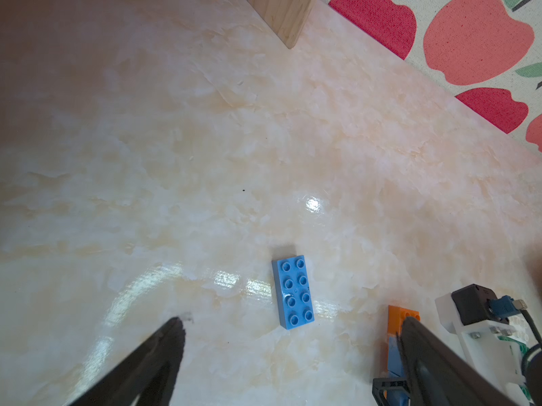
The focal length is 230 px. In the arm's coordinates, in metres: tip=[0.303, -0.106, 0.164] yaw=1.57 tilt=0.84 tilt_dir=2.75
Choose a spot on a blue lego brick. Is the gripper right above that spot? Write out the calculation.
Blue lego brick: at (292, 293)
Where the gripper would land: (235, 294)
Error right in the image ≈ 0.054 m
Error up in the image ≈ 0.000 m
Image right, in the arm's axes = (cos(yaw), sin(yaw)) = (cos(1.57), sin(1.57)) = (0.001, 1.000)
Image up, in the arm's axes = (-sin(yaw), cos(yaw)) = (-1.000, 0.001)
Move = error right * image right + error up * image up = 0.054 * (0.001, 1.000) + 0.000 * (-1.000, 0.001) = (0.000, 0.054) m
Goal = tip + move = (0.303, -0.106) + (0.000, 0.054) = (0.303, -0.052) m
Distance to move = sqrt(0.000^2 + 0.054^2) = 0.054 m
Lined up (within 0.02 m)? 0.054 >= 0.02, so no
